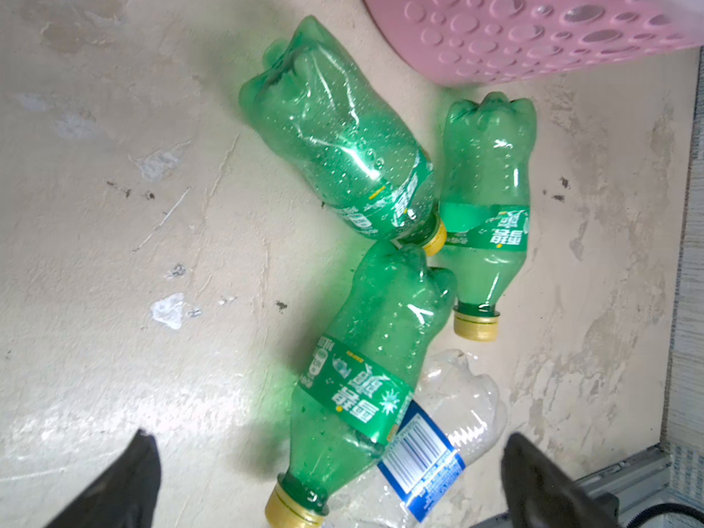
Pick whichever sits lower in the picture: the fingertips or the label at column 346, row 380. The fingertips.
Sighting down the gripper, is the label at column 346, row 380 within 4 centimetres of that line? No
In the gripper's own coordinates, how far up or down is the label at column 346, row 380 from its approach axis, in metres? 0.067 metres down.
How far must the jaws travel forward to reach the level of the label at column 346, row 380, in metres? Approximately 0.086 metres.
